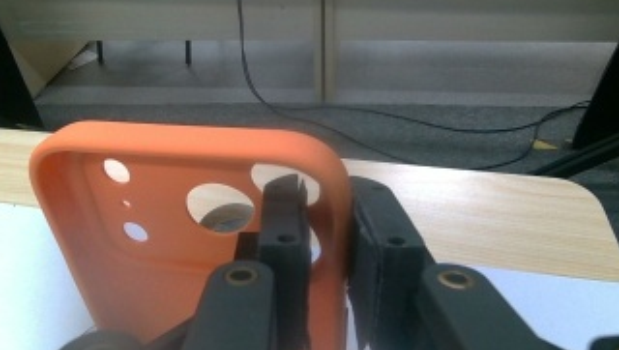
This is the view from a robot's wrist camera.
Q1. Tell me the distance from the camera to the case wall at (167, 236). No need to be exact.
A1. 10 centimetres.

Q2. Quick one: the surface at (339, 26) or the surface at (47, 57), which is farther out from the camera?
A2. The surface at (47, 57).

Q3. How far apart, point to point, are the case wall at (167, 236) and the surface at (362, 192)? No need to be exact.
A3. 5 centimetres.

